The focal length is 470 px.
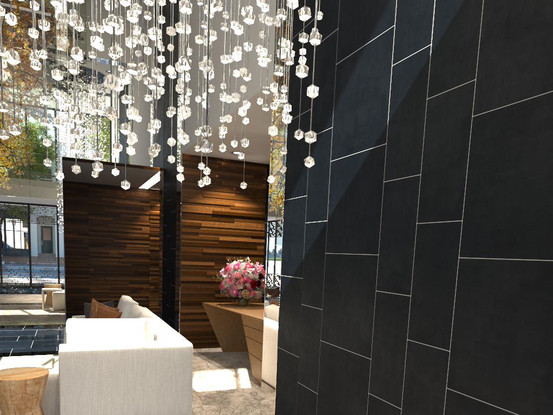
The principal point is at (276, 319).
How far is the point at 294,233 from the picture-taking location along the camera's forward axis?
3.33 m

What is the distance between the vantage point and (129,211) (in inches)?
408

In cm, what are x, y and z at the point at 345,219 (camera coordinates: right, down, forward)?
(40, -58, 271)

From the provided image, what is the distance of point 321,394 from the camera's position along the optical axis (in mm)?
3009

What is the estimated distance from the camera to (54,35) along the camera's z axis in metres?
6.08

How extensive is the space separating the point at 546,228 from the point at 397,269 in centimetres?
79

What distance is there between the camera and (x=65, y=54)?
6.16 m

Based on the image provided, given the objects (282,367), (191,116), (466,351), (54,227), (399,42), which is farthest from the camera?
(54,227)

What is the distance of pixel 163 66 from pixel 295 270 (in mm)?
5938

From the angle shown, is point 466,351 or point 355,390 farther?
point 355,390

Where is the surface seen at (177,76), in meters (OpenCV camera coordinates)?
(-1.40, -3.46, 6.64)

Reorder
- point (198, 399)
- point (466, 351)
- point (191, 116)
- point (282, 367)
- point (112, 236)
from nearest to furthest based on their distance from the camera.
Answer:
1. point (466, 351)
2. point (282, 367)
3. point (198, 399)
4. point (191, 116)
5. point (112, 236)

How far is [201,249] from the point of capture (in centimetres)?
681

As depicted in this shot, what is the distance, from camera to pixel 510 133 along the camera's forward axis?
5.57 feet

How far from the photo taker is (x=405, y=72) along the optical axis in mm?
2217

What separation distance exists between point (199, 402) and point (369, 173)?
285 centimetres

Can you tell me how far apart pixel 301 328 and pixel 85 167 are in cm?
643

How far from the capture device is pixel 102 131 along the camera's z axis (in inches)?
287

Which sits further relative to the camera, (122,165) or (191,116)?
(122,165)

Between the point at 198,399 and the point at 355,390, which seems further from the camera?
the point at 198,399

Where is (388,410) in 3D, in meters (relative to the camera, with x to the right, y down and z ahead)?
(0.57, 0.46, 2.38)

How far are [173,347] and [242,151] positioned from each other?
344cm

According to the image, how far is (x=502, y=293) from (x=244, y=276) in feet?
15.0
